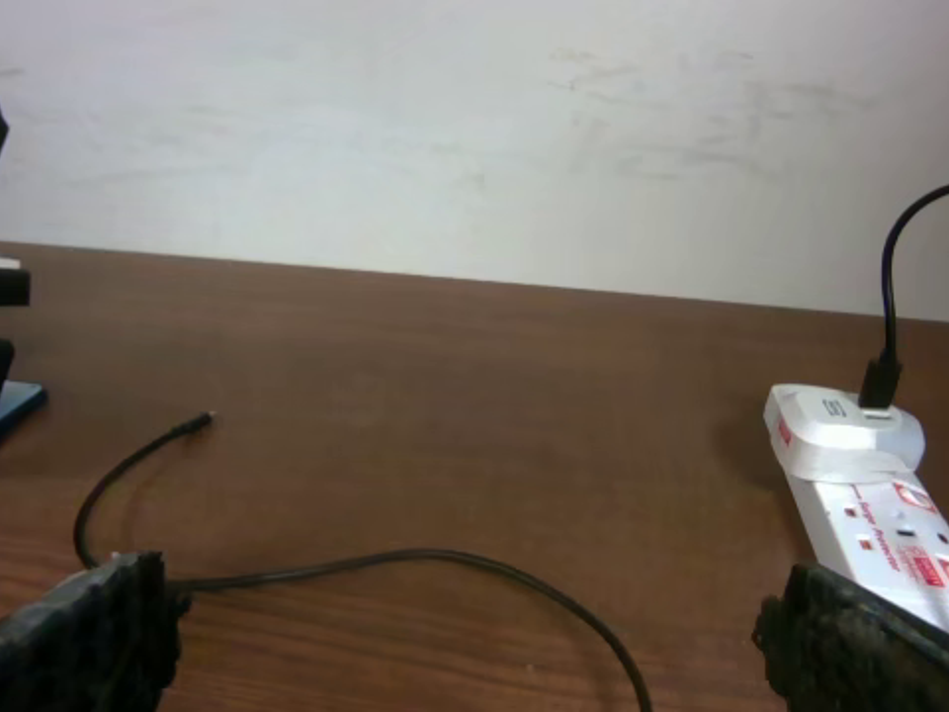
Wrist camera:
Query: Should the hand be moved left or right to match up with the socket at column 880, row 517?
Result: right
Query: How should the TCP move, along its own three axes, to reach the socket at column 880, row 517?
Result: 20.1 cm to the right / 13.6 cm down / 18.7 cm forward
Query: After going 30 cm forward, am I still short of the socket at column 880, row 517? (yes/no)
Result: No
